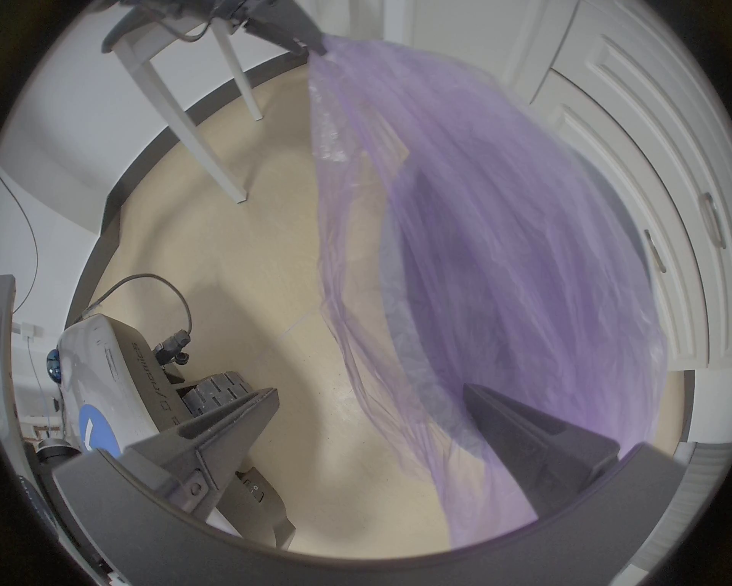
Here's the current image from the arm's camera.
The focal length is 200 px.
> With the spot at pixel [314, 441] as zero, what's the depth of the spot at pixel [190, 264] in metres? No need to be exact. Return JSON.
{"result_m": 0.08}
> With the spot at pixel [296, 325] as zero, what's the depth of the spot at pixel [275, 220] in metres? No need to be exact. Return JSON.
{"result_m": 0.05}
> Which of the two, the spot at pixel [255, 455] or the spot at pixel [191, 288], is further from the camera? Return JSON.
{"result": "spot at pixel [191, 288]"}
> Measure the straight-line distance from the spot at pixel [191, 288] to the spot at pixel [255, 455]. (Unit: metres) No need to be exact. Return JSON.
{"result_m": 0.36}
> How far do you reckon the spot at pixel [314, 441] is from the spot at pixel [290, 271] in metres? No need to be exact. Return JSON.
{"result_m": 0.29}
